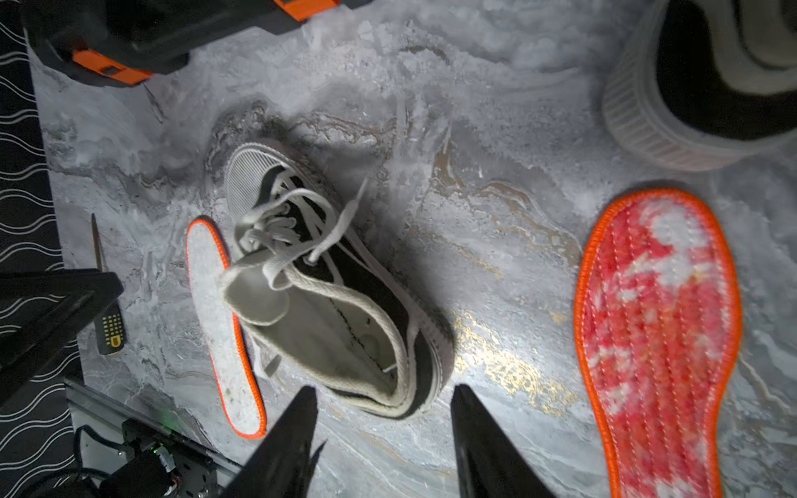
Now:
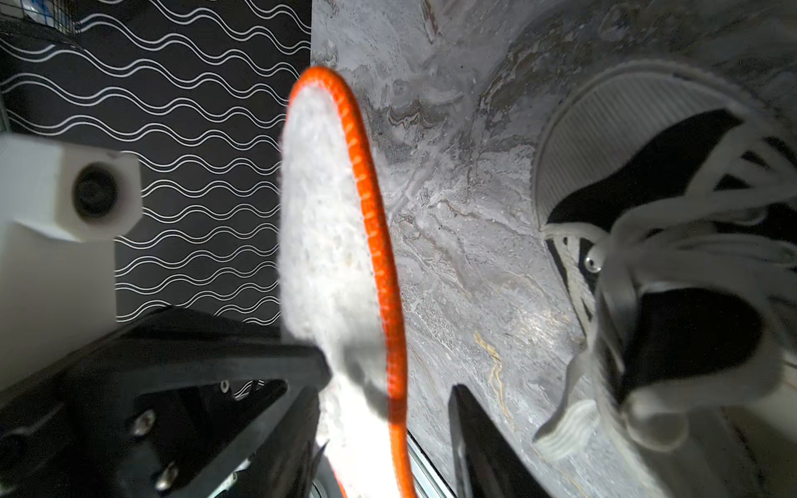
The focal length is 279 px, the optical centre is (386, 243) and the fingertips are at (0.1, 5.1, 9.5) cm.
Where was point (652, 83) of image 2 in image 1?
[253, 154]
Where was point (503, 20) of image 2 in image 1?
[203, 112]
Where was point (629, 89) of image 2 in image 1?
[246, 157]
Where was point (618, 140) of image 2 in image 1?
[251, 183]
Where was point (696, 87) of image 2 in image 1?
[268, 156]
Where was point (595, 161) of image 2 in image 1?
[248, 195]
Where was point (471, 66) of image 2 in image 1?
[193, 141]
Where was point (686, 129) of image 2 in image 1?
[267, 175]
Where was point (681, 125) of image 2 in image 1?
[267, 174]
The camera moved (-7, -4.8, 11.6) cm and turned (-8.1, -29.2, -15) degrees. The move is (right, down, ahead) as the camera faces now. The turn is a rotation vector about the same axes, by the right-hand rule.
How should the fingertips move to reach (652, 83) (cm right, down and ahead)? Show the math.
In image 1: (253, 154)
Lens distortion: small
Without the rotation = (253, 154) rotated by (8.1, 29.2, 15) degrees = (431, 104)
Shift in x = 431 − 652 = -221 px
Pixels from centre = 431 − 386 = 45 px
Depth = (focal length × move right − pixels from centre × move ahead) ÷ shift = (279 × (-7) − 45 × 11.6) ÷ (-221) = (-1953 − 522) ÷ (-221) = -2475 ÷ (-221) = 11.2 cm
Right of the camera ≈ 10.8 cm
Down from the camera ≈ -6.0 cm
From the fingertips = (right, down, depth) − fingertips = (10.8, -6.0, 11.2) − (0.1, 5.1, 9.5) = (10.7, -11.1, 1.7) cm
Between the fingers? no
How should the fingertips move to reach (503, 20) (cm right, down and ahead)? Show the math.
In image 1: (203, 112)
Lens distortion: small
Without the rotation = (203, 112) rotated by (8.1, 29.2, 15) degrees = (398, 61)
Shift in x = 398 − 503 = -105 px
Pixels from centre = 398 − 386 = 12 px
Depth = (focal length × move right − pixels from centre × move ahead) ÷ shift = (279 × (-7) − 12 × 11.6) ÷ (-105) = (-1953 − 139.2) ÷ (-105) = -2092.2 ÷ (-105) = 19.9 cm
Right of the camera ≈ 8.4 cm
Down from the camera ≈ -14.8 cm
From the fingertips = (right, down, depth) − fingertips = (8.4, -14.8, 19.9) − (0.1, 5.1, 9.5) = (8.3, -19.9, 10.4) cm
Between the fingers? no
